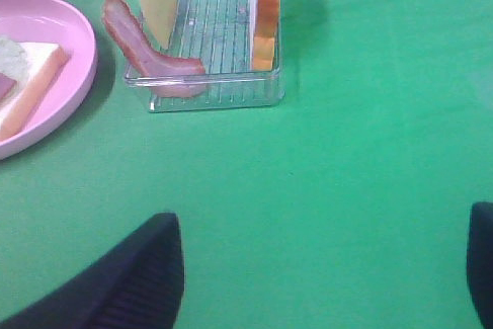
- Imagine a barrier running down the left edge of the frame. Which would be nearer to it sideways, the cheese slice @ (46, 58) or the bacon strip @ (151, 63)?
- the cheese slice
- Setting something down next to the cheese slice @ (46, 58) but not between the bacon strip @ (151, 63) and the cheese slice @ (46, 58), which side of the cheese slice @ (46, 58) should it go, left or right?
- left
